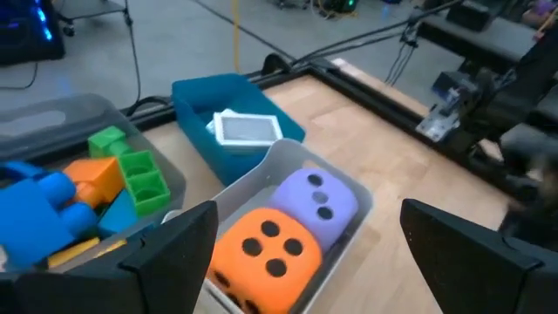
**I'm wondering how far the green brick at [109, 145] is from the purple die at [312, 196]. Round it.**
9 inches

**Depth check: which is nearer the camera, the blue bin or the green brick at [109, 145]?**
the green brick

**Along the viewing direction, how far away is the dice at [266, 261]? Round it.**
9 inches

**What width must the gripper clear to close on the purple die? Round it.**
3 inches

